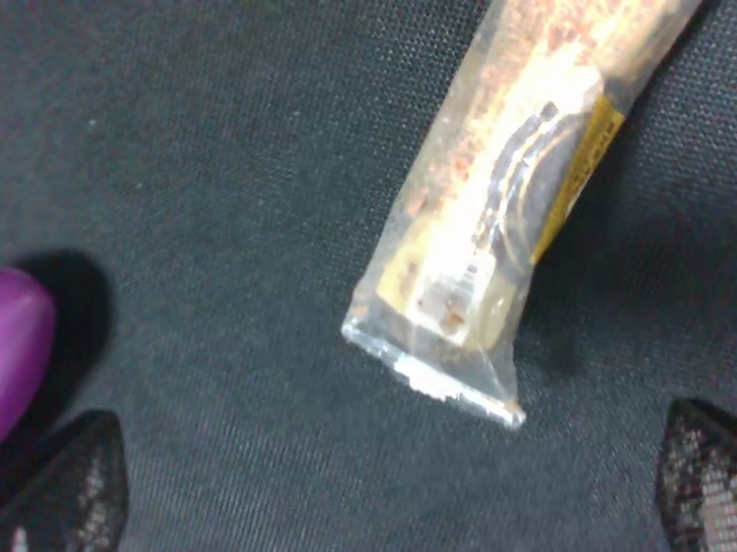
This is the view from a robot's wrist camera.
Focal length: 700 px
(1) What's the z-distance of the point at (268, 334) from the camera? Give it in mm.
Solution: Around 219 millimetres
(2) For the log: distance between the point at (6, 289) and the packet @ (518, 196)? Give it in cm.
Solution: Around 14.8 centimetres
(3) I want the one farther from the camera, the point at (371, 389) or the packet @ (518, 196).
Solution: The point at (371, 389)
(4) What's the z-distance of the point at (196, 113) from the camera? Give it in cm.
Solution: Around 20.9 centimetres
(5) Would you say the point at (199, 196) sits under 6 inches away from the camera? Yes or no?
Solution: No
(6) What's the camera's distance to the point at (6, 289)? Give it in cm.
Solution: Around 20.6 centimetres
